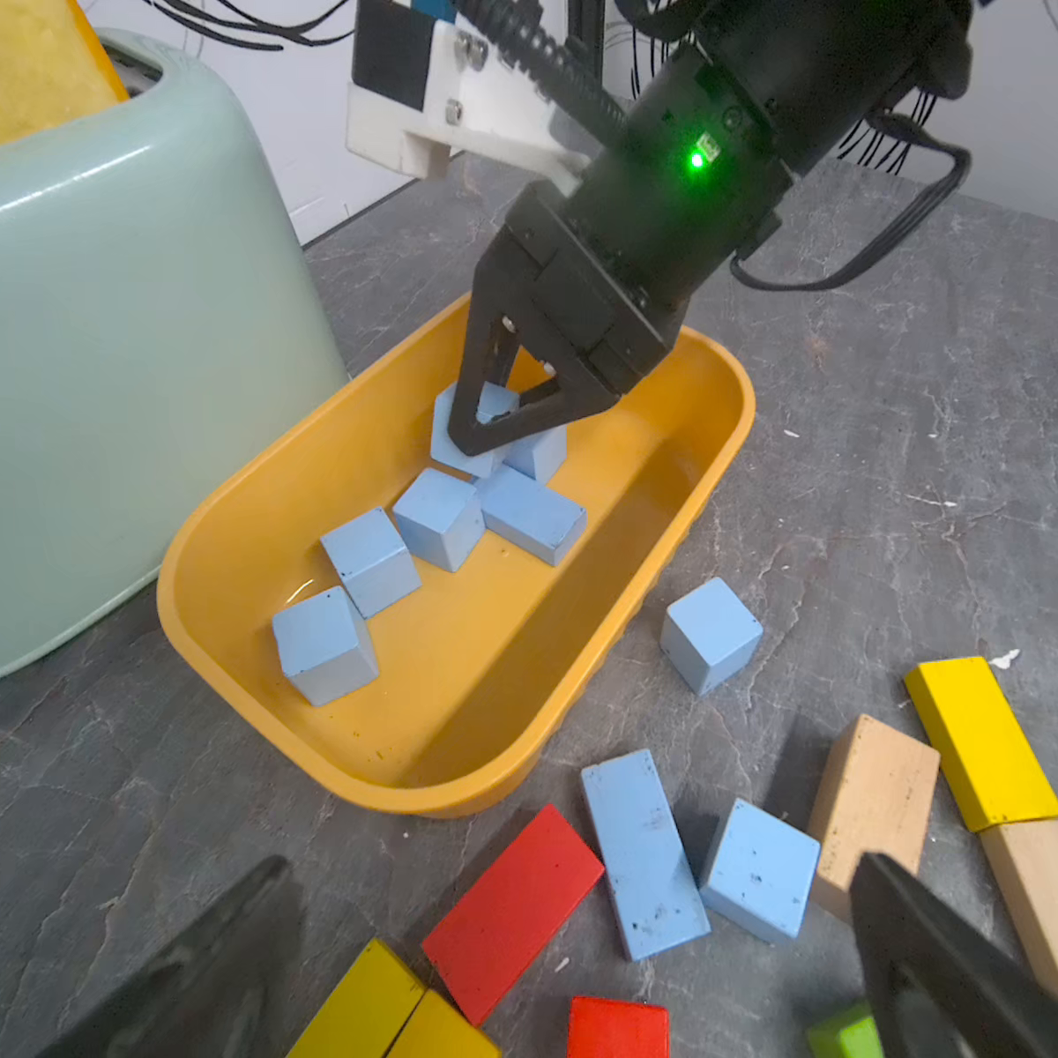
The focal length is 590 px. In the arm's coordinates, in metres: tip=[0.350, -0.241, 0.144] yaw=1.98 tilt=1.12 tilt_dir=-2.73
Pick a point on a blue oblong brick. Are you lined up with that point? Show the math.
Blue oblong brick: at (644, 851)
Where the gripper would land if lowered straight down: (574, 944)
Error right in the image ≈ 0.025 m
Error up in the image ≈ 0.025 m
Image right, in the arm's axes = (cos(yaw), sin(yaw)) = (cos(1.98), sin(1.98)) = (-0.398, 0.917)
Image up, in the arm's axes = (-sin(yaw), cos(yaw)) = (-0.917, -0.398)
Move = error right × image right + error up × image up = 0.025 × (-0.398, 0.917) + 0.025 × (-0.917, -0.398) = (-0.033, 0.013) m
New position = tip + move = (0.350, -0.241) + (-0.033, 0.013) = (0.317, -0.228) m
Distance to move = √((-0.033)² + 0.013²) = 0.035 m
Lined up (within 0.02 m)? 0.035 ≥ 0.02, so no
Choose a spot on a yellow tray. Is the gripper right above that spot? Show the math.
Yellow tray: at (458, 799)
Where the gripper would land if lowered straight down: (574, 944)
Error right in the image ≈ -0.033 m
Error up in the image ≈ 0.029 m
Image right, in the arm's axes = (cos(yaw), sin(yaw)) = (cos(1.98), sin(1.98)) = (-0.398, 0.917)
Image up, in the arm's axes = (-sin(yaw), cos(yaw)) = (-0.917, -0.398)
Move = error right × image right + error up × image up = -0.033 × (-0.398, 0.917) + 0.029 × (-0.917, -0.398) = (-0.013, -0.042) m
New position = tip + move = (0.350, -0.241) + (-0.013, -0.042) = (0.337, -0.283) m
Distance to move = √((-0.013)² + (-0.042)²) = 0.044 m
Lined up (within 0.02 m)? 0.044 ≥ 0.02, so no
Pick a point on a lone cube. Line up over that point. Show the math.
Lone cube: at (711, 631)
Where the gripper would land if lowered straight down: (574, 944)
Error right in the image ≈ 0.056 m
Error up in the image ≈ 0.099 m
Image right, in the arm's axes = (cos(yaw), sin(yaw)) = (cos(1.98), sin(1.98)) = (-0.398, 0.917)
Image up, in the arm's axes = (-sin(yaw), cos(yaw)) = (-0.917, -0.398)
Move = error right × image right + error up × image up = 0.056 × (-0.398, 0.917) + 0.099 × (-0.917, -0.398) = (-0.113, 0.012) m
New position = tip + move = (0.350, -0.241) + (-0.113, 0.012) = (0.237, -0.229) m
Distance to move = √((-0.113)² + 0.012²) = 0.114 m
Already lined up (within 0.02 m)? 0.114 ≥ 0.02, so no
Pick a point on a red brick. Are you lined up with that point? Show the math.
Red brick: at (510, 906)
Where the gripper would land if lowered straight down: (574, 944)
Error right in the image ≈ -0.022 m
Error up in the image ≈ 0.010 m
Image right, in the arm's axes = (cos(yaw), sin(yaw)) = (cos(1.98), sin(1.98)) = (-0.398, 0.917)
Image up, in the arm's axes = (-sin(yaw), cos(yaw)) = (-0.917, -0.398)
Move = error right × image right + error up × image up = -0.022 × (-0.398, 0.917) + 0.010 × (-0.917, -0.398) = (0.000, -0.024) m
New position = tip + move = (0.350, -0.241) + (0.000, -0.024) = (0.350, -0.265) m
Distance to move = √(0.000² + (-0.024)²) = 0.024 m
Lined up (within 0.02 m)? 0.024 ≥ 0.02, so no
